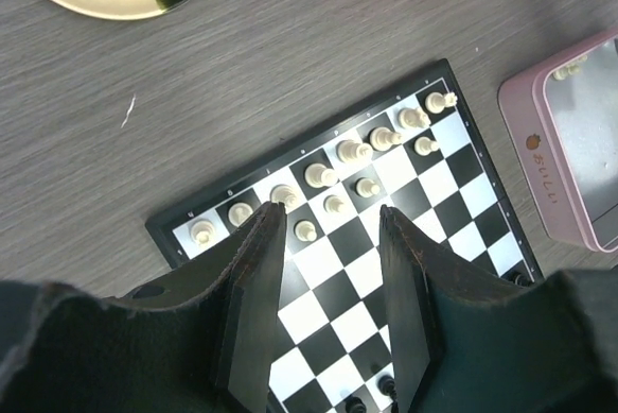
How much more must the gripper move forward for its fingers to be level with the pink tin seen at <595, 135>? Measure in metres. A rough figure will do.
0.23 metres

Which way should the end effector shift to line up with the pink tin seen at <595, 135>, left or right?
Right

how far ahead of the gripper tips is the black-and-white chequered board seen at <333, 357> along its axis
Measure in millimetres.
13 millimetres

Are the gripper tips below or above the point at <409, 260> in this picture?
Above

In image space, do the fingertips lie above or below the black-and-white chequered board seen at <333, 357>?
Above

